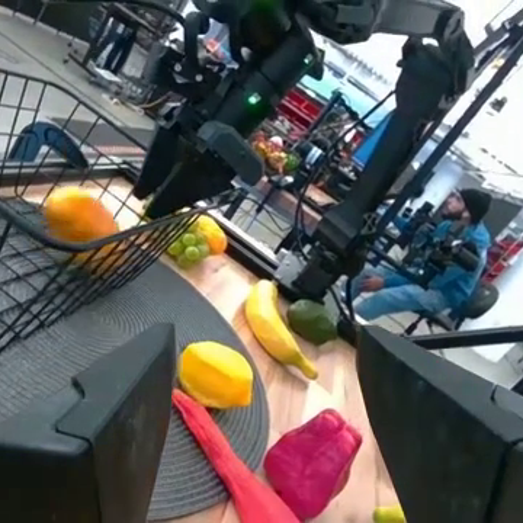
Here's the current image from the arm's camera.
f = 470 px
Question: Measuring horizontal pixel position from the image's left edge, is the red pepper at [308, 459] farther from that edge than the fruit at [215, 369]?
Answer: yes

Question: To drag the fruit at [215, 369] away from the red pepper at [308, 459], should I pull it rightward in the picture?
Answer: no

